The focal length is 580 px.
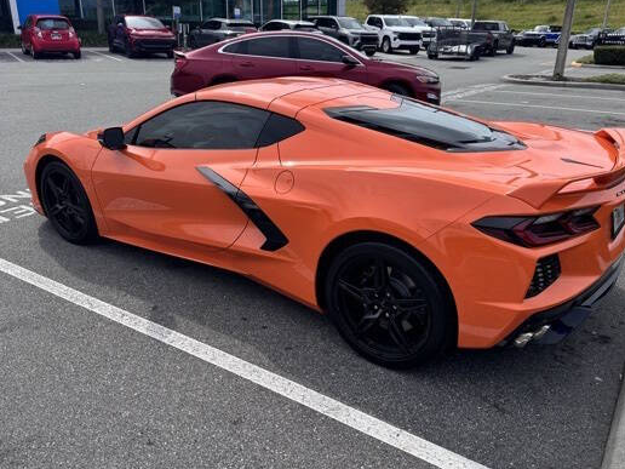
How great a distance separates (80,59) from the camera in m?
22.7

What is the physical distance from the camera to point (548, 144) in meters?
3.42

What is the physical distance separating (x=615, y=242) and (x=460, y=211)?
1.01 meters

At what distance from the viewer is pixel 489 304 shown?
262 centimetres

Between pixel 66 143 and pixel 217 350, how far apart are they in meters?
2.34

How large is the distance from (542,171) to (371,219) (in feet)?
2.81

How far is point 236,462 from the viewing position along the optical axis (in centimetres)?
243

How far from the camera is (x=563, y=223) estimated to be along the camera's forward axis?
267 centimetres

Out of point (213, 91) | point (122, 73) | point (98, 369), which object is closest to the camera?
point (98, 369)

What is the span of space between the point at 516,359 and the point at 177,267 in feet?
8.10

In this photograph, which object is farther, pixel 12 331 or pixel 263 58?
pixel 263 58

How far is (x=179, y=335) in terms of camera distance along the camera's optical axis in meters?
3.40

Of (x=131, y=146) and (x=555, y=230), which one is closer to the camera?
(x=555, y=230)

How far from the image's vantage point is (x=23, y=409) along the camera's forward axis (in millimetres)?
2736

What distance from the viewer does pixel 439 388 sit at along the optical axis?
2931 millimetres

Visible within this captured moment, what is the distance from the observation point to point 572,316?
275cm

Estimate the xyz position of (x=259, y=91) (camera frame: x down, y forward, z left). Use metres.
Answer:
(-0.92, 3.77, 0.34)

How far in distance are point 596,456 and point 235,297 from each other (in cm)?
229

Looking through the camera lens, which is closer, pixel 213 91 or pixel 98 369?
pixel 98 369

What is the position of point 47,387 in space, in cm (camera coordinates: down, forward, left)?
(76, 290, 132)

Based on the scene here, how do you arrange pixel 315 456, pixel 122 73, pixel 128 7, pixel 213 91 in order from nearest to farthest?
pixel 315 456 → pixel 213 91 → pixel 122 73 → pixel 128 7

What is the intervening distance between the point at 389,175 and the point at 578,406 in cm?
147

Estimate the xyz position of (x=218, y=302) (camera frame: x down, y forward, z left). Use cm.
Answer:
(45, 380, 62)
